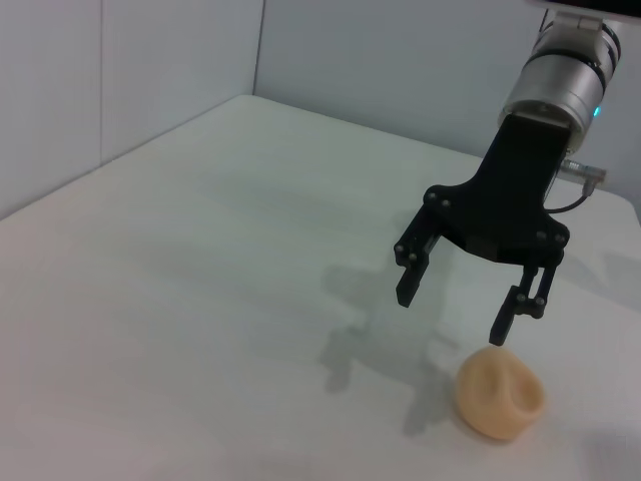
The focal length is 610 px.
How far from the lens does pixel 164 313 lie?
0.46m

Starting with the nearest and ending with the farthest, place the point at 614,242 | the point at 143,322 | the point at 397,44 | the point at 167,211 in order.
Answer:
the point at 143,322
the point at 167,211
the point at 614,242
the point at 397,44

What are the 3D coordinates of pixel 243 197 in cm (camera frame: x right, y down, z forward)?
(-7.4, -4.8, 64.6)

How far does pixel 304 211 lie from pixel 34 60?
0.935ft

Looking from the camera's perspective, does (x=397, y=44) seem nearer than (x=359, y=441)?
No

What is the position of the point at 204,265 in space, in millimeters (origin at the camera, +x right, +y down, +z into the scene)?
(-94, 19, 525)

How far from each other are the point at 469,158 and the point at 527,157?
489 millimetres

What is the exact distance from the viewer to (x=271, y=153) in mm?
762

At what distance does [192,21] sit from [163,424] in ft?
1.69

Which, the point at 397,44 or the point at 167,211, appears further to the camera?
the point at 397,44

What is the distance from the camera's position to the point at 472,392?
15.92 inches

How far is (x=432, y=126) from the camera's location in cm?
90.0

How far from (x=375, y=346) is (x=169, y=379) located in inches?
6.24

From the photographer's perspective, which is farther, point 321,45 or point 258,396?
point 321,45

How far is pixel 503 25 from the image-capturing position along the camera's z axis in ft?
2.67

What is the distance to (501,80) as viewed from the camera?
33.25 inches

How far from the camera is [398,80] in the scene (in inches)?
34.90

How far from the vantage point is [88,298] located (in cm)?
46.1

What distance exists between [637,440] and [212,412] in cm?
29.9

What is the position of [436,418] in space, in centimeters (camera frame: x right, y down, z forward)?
(8.3, 12.0, 41.9)

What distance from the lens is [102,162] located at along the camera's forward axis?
25.50 inches

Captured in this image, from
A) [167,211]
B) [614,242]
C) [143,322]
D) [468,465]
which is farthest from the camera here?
[614,242]

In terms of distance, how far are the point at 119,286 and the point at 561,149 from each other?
0.34 m
